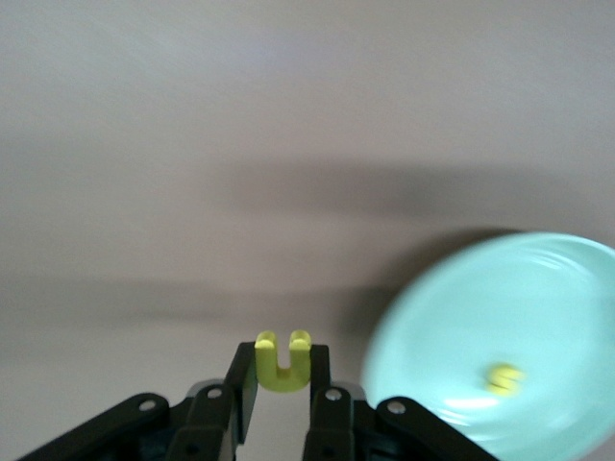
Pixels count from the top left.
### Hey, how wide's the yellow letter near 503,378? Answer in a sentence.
The span of the yellow letter near 503,378 from edge to edge is 0.026 meters.

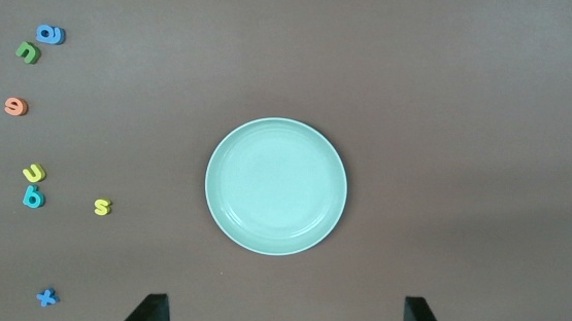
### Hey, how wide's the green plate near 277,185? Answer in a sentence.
The span of the green plate near 277,185 from edge to edge is 0.200 meters.

